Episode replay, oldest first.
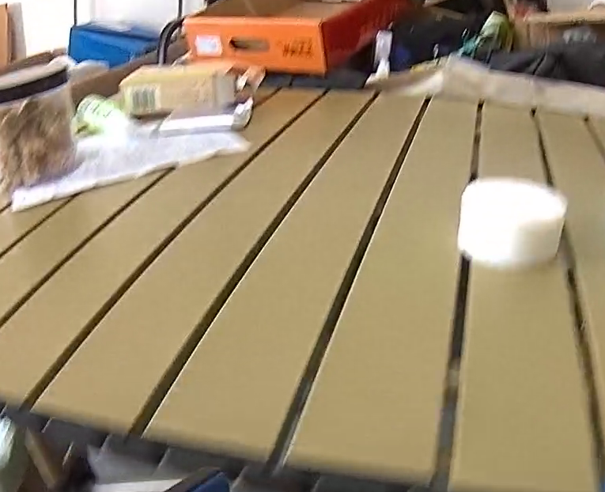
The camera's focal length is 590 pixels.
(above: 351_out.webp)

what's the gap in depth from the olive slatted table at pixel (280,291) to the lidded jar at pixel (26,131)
159 millimetres
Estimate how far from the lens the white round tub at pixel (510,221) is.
312 millimetres
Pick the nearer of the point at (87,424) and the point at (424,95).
The point at (87,424)
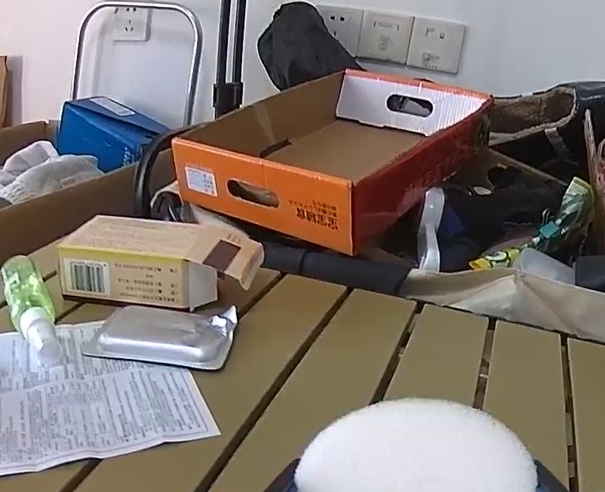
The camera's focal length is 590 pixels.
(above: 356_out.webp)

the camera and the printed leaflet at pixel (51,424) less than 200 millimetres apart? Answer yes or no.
No
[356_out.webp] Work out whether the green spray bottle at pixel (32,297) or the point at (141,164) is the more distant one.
The point at (141,164)
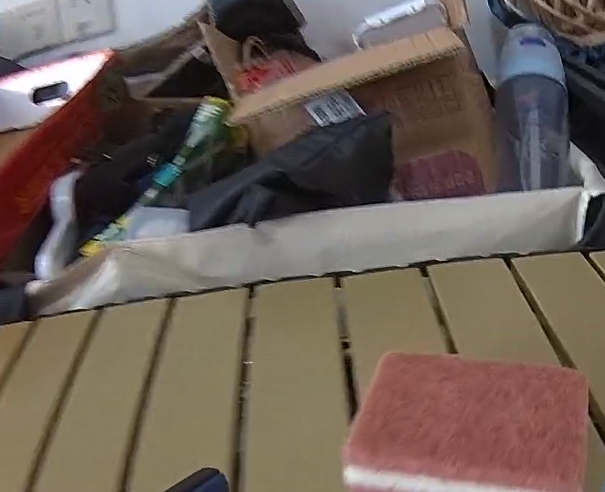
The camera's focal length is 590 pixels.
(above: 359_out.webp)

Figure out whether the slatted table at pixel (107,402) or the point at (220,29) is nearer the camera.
The slatted table at pixel (107,402)
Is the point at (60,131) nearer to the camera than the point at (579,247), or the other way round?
The point at (579,247)
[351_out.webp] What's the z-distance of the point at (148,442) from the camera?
217 millimetres
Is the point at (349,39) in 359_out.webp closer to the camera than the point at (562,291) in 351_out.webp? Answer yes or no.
No
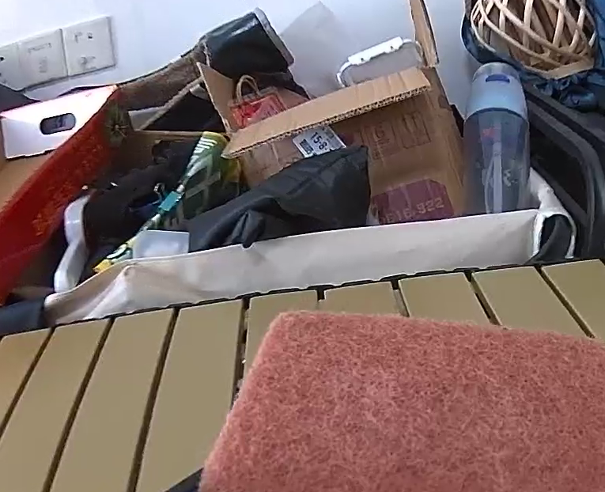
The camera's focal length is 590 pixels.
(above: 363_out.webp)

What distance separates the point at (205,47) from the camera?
784 millimetres
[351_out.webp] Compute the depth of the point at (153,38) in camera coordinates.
1207 millimetres
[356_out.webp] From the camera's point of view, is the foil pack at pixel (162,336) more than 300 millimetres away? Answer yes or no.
Yes
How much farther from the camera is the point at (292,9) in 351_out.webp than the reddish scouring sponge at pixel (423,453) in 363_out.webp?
859 millimetres
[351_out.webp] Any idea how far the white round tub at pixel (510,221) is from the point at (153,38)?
1091 millimetres
